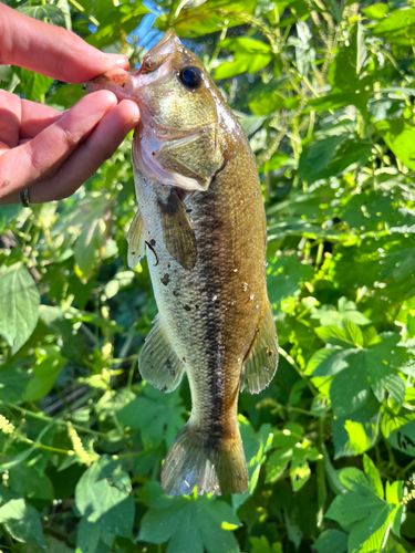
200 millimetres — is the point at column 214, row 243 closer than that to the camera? no
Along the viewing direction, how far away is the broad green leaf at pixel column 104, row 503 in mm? Roughly 457 millimetres.
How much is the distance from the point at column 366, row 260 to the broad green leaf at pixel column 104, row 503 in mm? Just about 286 millimetres.
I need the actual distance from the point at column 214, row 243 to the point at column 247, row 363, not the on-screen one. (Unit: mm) Straight line: 85 millimetres.
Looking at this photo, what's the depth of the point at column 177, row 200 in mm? It's roughly 333 millimetres from the lens.
